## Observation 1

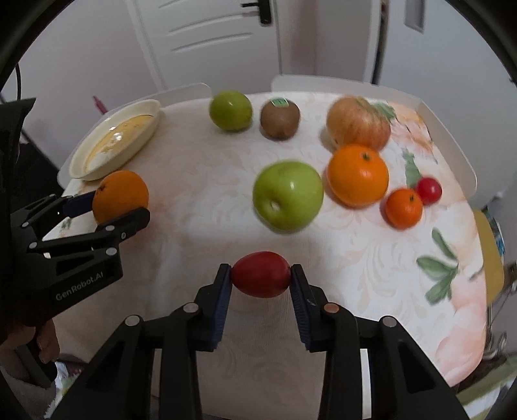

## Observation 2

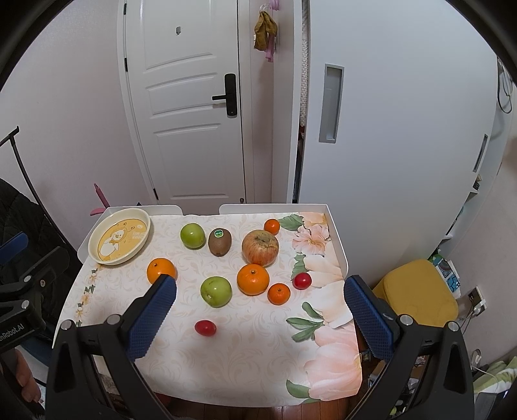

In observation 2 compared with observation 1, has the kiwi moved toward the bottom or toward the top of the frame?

toward the bottom

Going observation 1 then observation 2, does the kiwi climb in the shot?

no

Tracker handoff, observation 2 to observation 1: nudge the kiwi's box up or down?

up

